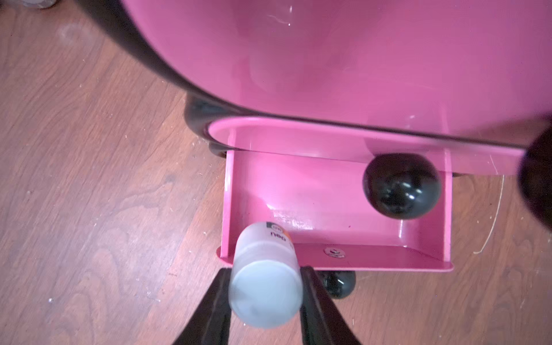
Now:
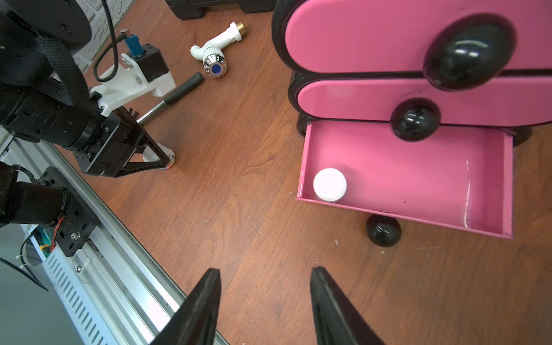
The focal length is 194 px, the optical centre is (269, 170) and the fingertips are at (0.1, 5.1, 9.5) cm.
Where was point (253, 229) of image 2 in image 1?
[146, 299]
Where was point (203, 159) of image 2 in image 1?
[27, 183]
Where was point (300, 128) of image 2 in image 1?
[217, 152]
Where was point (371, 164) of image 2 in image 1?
[312, 192]
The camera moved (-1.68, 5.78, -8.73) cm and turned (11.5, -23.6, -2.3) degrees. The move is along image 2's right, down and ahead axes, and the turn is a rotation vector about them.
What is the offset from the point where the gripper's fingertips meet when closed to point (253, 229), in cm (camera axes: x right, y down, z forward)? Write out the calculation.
In image 1: (146, 299)
Lens distortion: small
With the camera's turn undone = (146, 299) rotated by (-11.5, 23.6, 2.3) degrees = (224, 331)
Shift in y = 331 - 229 = 102 px
Pixels from centre = 331 - 170 = 161 px
Depth = (focal length * move down - pixels from centre * move ahead) / shift = (194 * 5.78 - 161 * (-8.73)) / 102 = (1121.32 - (-1405.53)) / 102 = 2526.85 / 102 = 24.8 cm
Right of the camera ≈ -2.0 cm
Down from the camera ≈ 7.1 cm
From the fingertips = (right, down, depth) - fingertips = (-2.0, 7.1, 24.8) - (0.1, 5.1, 9.5) = (-2.1, 2.0, 15.3) cm
Would the fingertips close on that exact spot? no
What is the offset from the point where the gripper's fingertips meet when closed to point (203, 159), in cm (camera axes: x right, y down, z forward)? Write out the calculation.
In image 1: (27, 183)
Lens distortion: small
With the camera's turn undone = (27, 183) rotated by (-11.5, 23.6, 2.3) degrees = (163, 208)
Shift in y = 208 - 159 = 49 px
Pixels from centre = 208 - 170 = 38 px
Depth = (focal length * move down - pixels from centre * move ahead) / shift = (194 * 5.78 - 38 * (-8.73)) / 49 = (1121.32 - (-331.74)) / 49 = 1453.06 / 49 = 29.7 cm
Right of the camera ≈ -9.9 cm
Down from the camera ≈ -1.6 cm
From the fingertips = (right, down, depth) - fingertips = (-9.9, -1.6, 29.7) - (0.1, 5.1, 9.5) = (-10.0, -6.7, 20.2) cm
Would the fingertips close on that exact spot? no
